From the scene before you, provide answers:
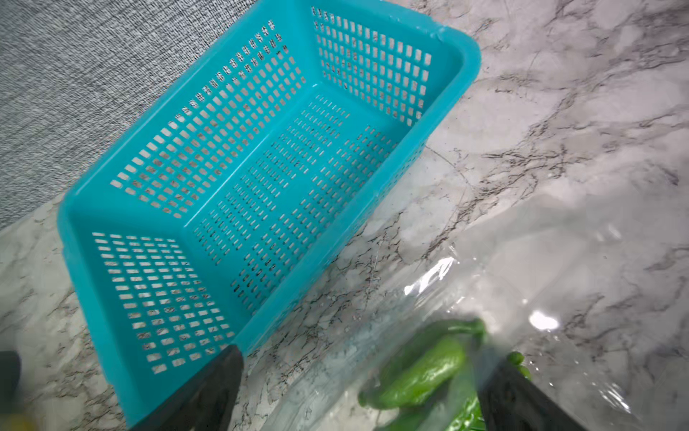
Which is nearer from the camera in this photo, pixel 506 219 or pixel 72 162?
pixel 506 219

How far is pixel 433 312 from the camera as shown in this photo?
21.8 cm

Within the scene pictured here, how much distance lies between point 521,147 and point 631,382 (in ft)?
0.645

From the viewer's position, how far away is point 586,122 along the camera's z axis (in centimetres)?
24.2

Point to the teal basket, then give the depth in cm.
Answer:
(462, 56), 17.6 cm

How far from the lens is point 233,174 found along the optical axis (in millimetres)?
332

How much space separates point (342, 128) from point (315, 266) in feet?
0.675

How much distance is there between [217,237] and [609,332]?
0.396m

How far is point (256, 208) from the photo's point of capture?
0.304 meters

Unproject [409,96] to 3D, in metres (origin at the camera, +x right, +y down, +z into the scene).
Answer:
(0.060, -0.115, 0.242)

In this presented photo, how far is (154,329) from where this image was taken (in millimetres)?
203

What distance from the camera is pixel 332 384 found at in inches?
8.65

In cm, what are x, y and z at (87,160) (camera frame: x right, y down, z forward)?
(-47.6, -9.9, 43.4)

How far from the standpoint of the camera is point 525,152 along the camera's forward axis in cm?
24.5

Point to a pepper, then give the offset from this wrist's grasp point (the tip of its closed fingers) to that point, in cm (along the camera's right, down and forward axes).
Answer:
(421, 376), offset (5.4, 6.3, 9.0)

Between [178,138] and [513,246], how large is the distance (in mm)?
371

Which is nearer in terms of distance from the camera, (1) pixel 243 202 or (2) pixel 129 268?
(2) pixel 129 268

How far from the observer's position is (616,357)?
18.1cm

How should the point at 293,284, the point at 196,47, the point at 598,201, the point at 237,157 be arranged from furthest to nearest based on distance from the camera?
1. the point at 196,47
2. the point at 237,157
3. the point at 598,201
4. the point at 293,284
